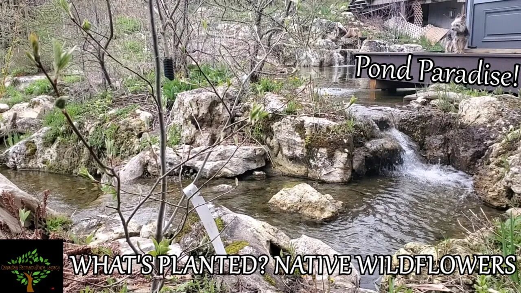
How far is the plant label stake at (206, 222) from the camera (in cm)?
181.2
